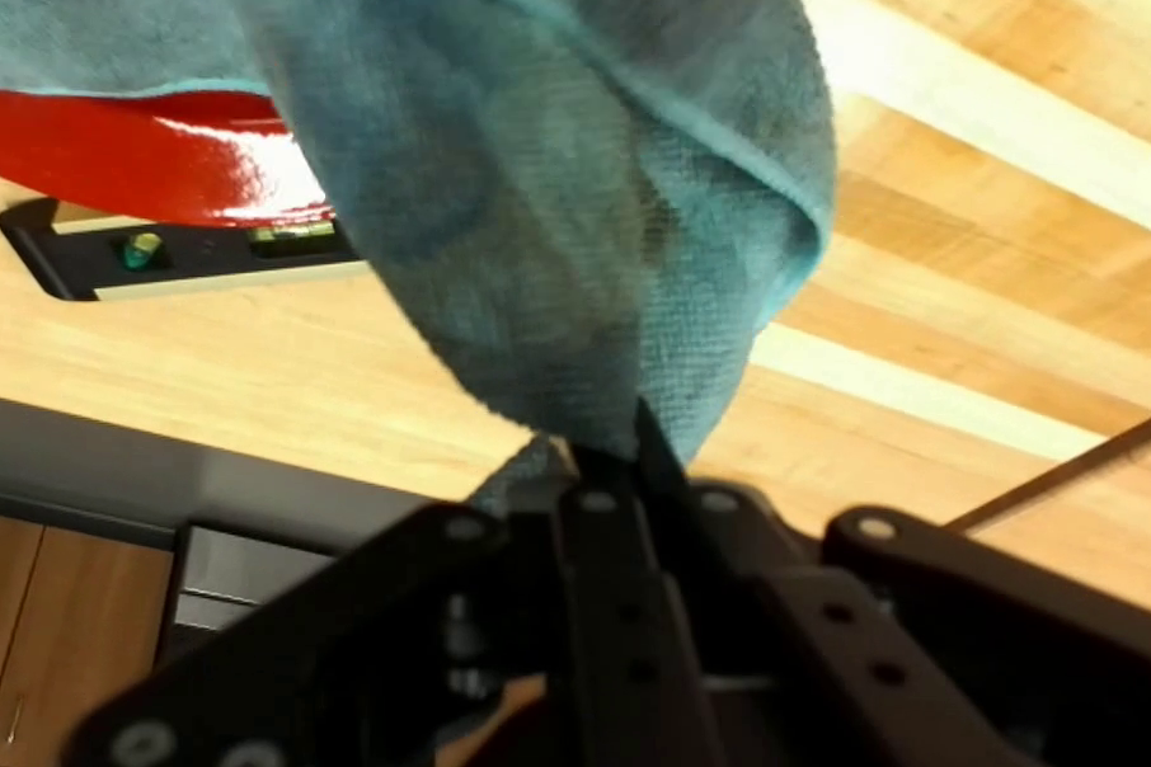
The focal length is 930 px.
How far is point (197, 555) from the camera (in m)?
2.540
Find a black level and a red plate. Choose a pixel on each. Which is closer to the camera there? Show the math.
Black level: pixel (184, 253), depth ≈ 33.9 cm
Red plate: pixel (107, 158), depth ≈ 30.0 cm
Compare the depths: 30.0 < 33.9
Answer: red plate
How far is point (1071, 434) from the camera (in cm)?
48.4
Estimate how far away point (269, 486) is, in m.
2.460
